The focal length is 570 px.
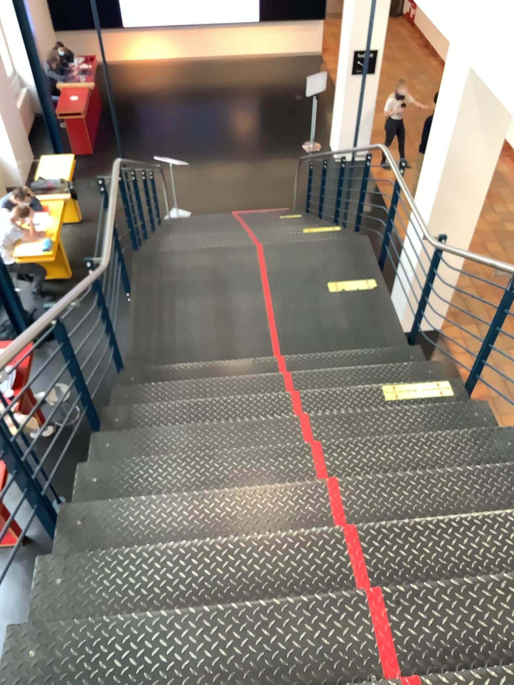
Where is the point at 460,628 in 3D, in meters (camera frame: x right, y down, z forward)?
(0.61, 0.88, 1.72)

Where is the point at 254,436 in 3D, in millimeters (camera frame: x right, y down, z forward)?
(-8, 519, 2953)

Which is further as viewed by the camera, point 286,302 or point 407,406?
point 286,302

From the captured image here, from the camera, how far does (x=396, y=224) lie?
478 cm

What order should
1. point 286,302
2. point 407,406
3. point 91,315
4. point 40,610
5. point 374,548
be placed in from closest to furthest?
point 40,610 → point 374,548 → point 407,406 → point 91,315 → point 286,302

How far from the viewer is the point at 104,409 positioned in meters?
3.38

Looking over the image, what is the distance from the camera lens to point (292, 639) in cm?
171

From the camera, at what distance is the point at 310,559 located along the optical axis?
2031 mm

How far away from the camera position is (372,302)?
15.7 feet

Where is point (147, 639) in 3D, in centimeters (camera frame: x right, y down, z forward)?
(-32, 91, 171)

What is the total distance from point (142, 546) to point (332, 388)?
1759mm

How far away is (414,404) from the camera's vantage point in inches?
130

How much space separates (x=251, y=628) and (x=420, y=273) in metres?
3.01

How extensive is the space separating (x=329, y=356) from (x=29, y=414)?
2.35 metres

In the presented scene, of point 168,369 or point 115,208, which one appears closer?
point 168,369

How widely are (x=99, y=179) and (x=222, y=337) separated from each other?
1520 millimetres

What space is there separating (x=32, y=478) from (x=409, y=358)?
2.73m

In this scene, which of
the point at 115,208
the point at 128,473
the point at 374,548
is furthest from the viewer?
the point at 115,208

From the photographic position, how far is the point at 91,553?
7.01 ft

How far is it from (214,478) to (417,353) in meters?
2.11

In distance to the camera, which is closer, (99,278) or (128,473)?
(128,473)

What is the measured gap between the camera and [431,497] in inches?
92.3

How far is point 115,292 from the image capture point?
14.1 ft
